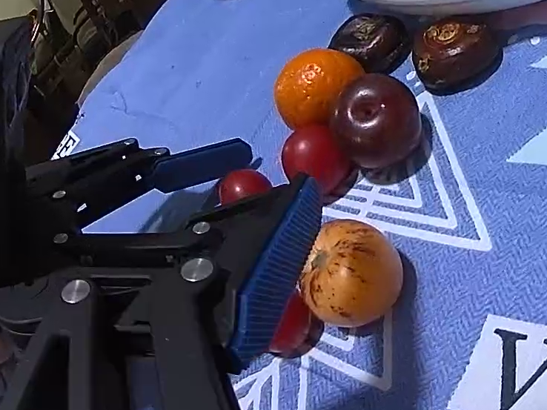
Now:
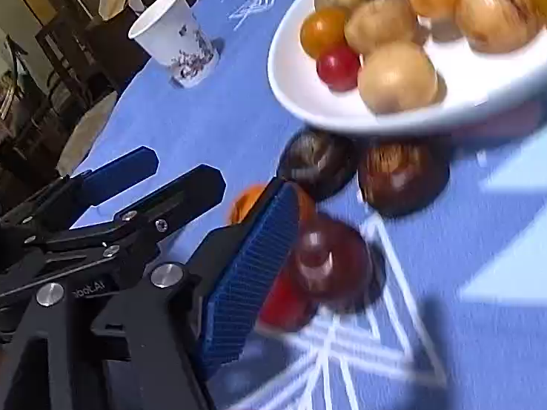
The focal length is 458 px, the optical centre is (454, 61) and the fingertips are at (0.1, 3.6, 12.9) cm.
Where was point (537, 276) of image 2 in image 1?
out of view
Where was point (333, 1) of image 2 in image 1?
out of view
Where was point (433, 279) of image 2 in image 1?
[481, 147]
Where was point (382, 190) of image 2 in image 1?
[437, 60]
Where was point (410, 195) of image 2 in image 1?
[464, 67]
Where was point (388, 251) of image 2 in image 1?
[436, 122]
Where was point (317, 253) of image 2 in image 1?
[368, 106]
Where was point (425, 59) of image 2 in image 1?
out of view
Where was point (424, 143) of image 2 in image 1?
[481, 22]
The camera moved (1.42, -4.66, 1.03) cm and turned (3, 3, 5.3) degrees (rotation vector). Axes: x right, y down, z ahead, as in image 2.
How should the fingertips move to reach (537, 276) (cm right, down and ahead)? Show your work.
Same point in image 1: out of view, so can't triangulate
Estimated depth ≈ 16.1 cm
Right of the camera ≈ 3.2 cm
Down from the camera ≈ 8.3 cm
Offset = (right, down, depth) - fingertips = (3.2, 8.3, 16.1) - (0.1, 3.6, 12.9) = (3.1, 4.7, 3.2) cm
If I closed now, would that point be between the fingertips? no
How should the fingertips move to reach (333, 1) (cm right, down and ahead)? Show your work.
Same point in image 1: out of view, so can't triangulate
Estimated depth ≈ 31.3 cm
Right of the camera ≈ -8.5 cm
Down from the camera ≈ -4.3 cm
Offset = (right, down, depth) - fingertips = (-8.5, -4.3, 31.3) - (0.1, 3.6, 12.9) = (-8.6, -7.9, 18.4) cm
If I closed now, would that point be between the fingertips? no
